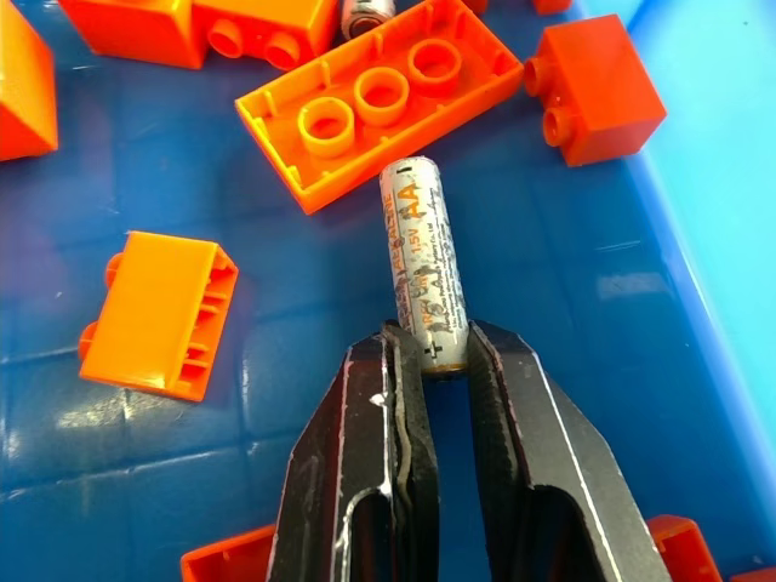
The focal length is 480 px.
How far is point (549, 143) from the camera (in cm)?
11.8
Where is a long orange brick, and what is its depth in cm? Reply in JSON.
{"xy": [386, 98], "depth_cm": 11.7}
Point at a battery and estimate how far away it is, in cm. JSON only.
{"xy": [423, 268], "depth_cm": 9.5}
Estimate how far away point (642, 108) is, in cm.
10.7
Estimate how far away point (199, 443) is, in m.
0.100
